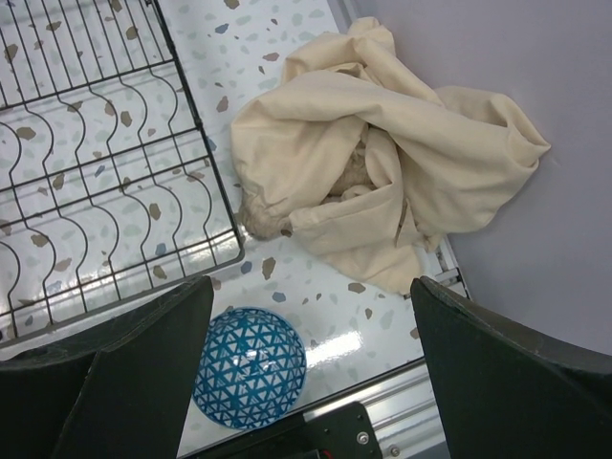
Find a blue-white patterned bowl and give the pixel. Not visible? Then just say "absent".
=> column 251, row 366
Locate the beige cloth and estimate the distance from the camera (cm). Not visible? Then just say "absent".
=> column 382, row 181, 36.3 centimeters
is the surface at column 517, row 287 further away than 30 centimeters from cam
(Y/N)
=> Y
